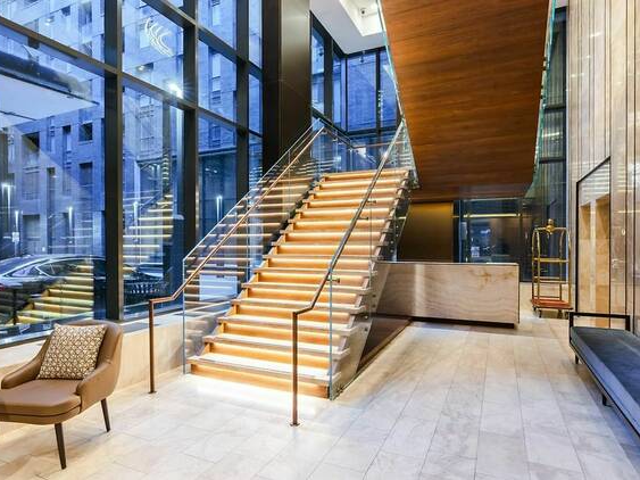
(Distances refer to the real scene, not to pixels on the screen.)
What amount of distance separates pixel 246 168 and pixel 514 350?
5.39 metres

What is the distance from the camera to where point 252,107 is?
8.43m

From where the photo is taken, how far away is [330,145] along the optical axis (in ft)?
29.3

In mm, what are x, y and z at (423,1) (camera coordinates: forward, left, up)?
(4338, -1052, 2434)

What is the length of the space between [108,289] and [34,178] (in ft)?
5.14

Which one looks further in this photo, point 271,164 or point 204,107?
point 271,164

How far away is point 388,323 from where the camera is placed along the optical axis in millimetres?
6835

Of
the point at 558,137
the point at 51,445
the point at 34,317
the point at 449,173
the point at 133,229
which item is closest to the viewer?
the point at 51,445

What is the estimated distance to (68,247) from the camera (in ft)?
15.6

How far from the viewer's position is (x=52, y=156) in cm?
457

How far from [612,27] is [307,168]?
5.06 m

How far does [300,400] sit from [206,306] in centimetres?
192

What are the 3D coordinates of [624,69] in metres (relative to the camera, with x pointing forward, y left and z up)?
(5.43, -3.81, 2.13)

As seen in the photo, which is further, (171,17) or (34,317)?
(171,17)

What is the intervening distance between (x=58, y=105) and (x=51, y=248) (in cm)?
163

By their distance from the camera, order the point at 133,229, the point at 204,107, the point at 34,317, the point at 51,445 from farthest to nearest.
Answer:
the point at 204,107
the point at 133,229
the point at 34,317
the point at 51,445

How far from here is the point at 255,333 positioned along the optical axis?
17.0ft

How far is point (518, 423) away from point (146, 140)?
5.55 metres

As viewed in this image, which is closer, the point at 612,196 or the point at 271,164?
the point at 612,196

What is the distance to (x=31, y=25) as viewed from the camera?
4.34 metres

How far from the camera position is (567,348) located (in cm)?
620

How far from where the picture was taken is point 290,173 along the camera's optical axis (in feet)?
25.0

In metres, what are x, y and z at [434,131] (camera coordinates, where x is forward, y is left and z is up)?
(6.66, -1.79, 1.70)
